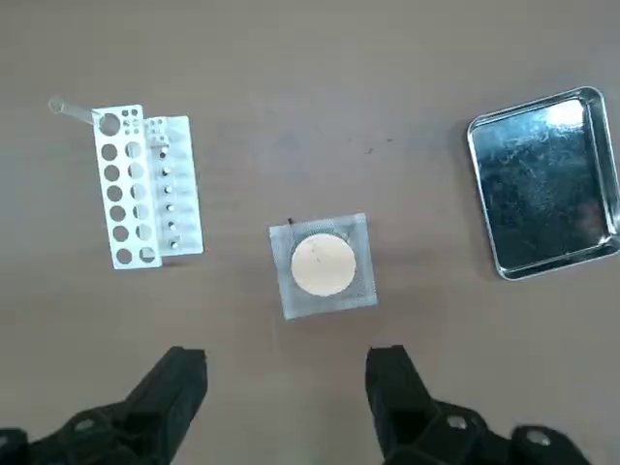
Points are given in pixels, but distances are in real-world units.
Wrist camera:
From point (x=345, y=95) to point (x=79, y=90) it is 42.3cm.
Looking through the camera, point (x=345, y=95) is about 58.2cm away.
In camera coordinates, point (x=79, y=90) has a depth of 59.3cm.
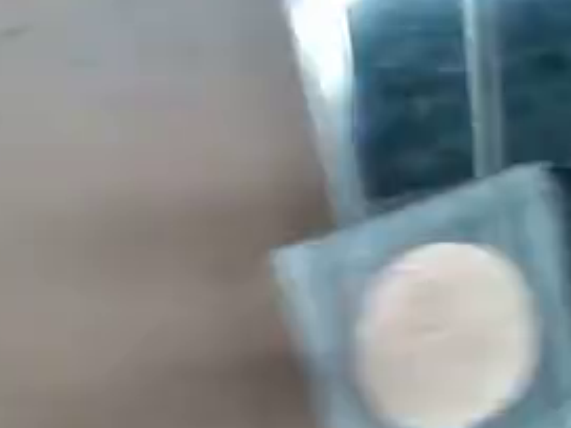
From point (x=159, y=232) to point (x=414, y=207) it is 10.9cm.
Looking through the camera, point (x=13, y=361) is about 35.7cm away.
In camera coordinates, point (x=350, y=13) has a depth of 34.4cm.
